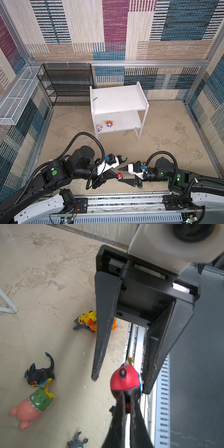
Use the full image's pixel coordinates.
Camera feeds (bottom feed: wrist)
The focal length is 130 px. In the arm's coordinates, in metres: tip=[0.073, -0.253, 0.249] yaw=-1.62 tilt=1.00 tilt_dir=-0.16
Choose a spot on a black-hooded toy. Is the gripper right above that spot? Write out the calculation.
Black-hooded toy: at (39, 374)
Going straight down, the gripper lands at: (112, 408)
Gap right in the picture ≈ -0.151 m
Gap up in the picture ≈ 0.057 m
Picture right, in the arm's axes = (cos(yaw), sin(yaw)) = (cos(-1.62), sin(-1.62)) = (-0.049, -0.999)
Picture up, in the arm's axes = (-sin(yaw), cos(yaw)) = (0.999, -0.049)
Move = gap right × picture right + gap up × picture up = -0.151 × (-0.049, -0.999) + 0.057 × (0.999, -0.049) = (0.064, 0.148) m
New position = tip + move = (0.073, -0.253) + (0.064, 0.148) = (0.137, -0.105) m
Distance to move = √(0.064² + 0.148²) = 0.161 m
Lined up (within 0.02 m)? 0.161 ≥ 0.02, so no
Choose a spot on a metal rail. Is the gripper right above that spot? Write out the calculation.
Metal rail: at (137, 340)
Going straight down, the gripper lands at: (112, 408)
Gap right in the picture ≈ 0.068 m
Gap up in the picture ≈ 0.177 m
Picture right, in the arm's axes = (cos(yaw), sin(yaw)) = (cos(-1.62), sin(-1.62)) = (-0.049, -0.999)
Picture up, in the arm's axes = (-sin(yaw), cos(yaw)) = (0.999, -0.049)
Move = gap right × picture right + gap up × picture up = 0.068 × (-0.049, -0.999) + 0.177 × (0.999, -0.049) = (0.173, -0.077) m
New position = tip + move = (0.073, -0.253) + (0.173, -0.077) = (0.246, -0.330) m
Distance to move = √(0.173² + (-0.077)²) = 0.189 m
Lined up (within 0.02 m)? 0.189 ≥ 0.02, so no
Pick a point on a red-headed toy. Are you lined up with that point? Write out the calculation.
Red-headed toy: at (125, 379)
Going straight down, the gripper lands at: (112, 408)
Gap right in the picture ≈ -0.004 m
Gap up in the picture ≈ 0.015 m
Picture right, in the arm's axes = (cos(yaw), sin(yaw)) = (cos(-1.62), sin(-1.62)) = (-0.049, -0.999)
Picture up, in the arm's axes = (-sin(yaw), cos(yaw)) = (0.999, -0.049)
Move = gap right × picture right + gap up × picture up = -0.004 × (-0.049, -0.999) + 0.015 × (0.999, -0.049) = (0.015, 0.003) m
New position = tip + move = (0.073, -0.253) + (0.015, 0.003) = (0.088, -0.250) m
Distance to move = √(0.015² + 0.003²) = 0.015 m
Lined up (within 0.02 m)? 0.015 < 0.02, so yes
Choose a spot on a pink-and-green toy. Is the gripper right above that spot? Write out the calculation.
Pink-and-green toy: at (32, 406)
Going straight down, the gripper lands at: (112, 408)
Gap right in the picture ≈ -0.153 m
Gap up in the picture ≈ 0.004 m
Picture right, in the arm's axes = (cos(yaw), sin(yaw)) = (cos(-1.62), sin(-1.62)) = (-0.049, -0.999)
Picture up, in the arm's axes = (-sin(yaw), cos(yaw)) = (0.999, -0.049)
Move = gap right × picture right + gap up × picture up = -0.153 × (-0.049, -0.999) + 0.004 × (0.999, -0.049) = (0.011, 0.153) m
New position = tip + move = (0.073, -0.253) + (0.011, 0.153) = (0.084, -0.100) m
Distance to move = √(0.011² + 0.153²) = 0.153 m
Lined up (within 0.02 m)? 0.153 ≥ 0.02, so no
